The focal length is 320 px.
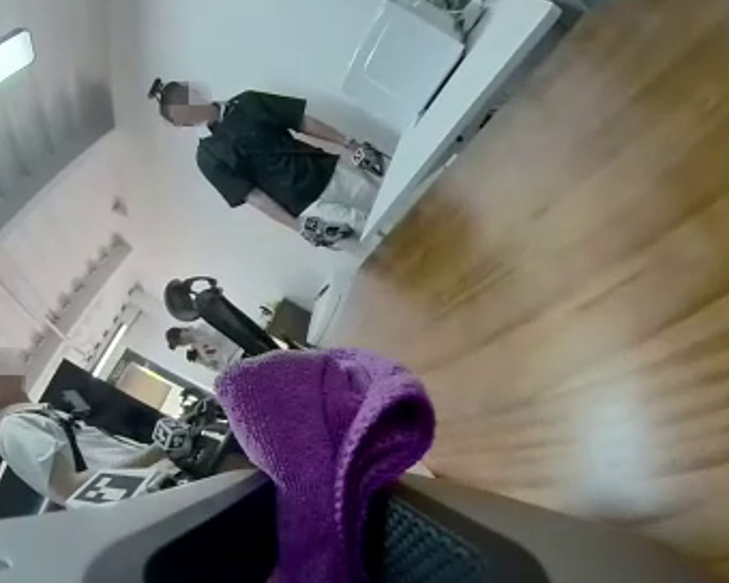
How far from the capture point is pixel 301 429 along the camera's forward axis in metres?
0.092

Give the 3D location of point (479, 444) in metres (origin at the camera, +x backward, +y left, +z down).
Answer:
(-0.206, -0.081, 0.104)

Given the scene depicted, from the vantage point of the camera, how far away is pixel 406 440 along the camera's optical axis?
8.9 centimetres

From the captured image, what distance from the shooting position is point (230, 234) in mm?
3143

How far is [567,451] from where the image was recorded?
15.1cm

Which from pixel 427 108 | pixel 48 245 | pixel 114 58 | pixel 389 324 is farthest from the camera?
pixel 48 245

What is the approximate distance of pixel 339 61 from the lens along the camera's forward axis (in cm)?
169.5

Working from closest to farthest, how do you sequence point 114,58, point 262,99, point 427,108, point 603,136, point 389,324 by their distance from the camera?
point 603,136 < point 389,324 < point 427,108 < point 262,99 < point 114,58

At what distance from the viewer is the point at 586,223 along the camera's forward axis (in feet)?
0.776

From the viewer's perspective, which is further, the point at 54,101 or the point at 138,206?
the point at 138,206

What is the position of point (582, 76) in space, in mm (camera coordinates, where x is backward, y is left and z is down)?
(-348, -285, -279)

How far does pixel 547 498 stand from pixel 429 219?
0.526m

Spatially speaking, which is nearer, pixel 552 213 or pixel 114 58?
pixel 552 213

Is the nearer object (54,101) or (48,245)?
(54,101)

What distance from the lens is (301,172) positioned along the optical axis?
4.857ft

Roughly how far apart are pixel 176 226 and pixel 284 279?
1.471m

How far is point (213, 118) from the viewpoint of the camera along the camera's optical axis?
145.6 cm

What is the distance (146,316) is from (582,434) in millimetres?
5253

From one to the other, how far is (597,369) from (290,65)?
225.4cm

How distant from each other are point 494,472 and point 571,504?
5.7cm

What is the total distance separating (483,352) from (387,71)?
964mm

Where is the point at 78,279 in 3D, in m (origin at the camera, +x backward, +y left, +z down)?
(-3.201, 3.594, -0.220)

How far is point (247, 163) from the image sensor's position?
1471mm
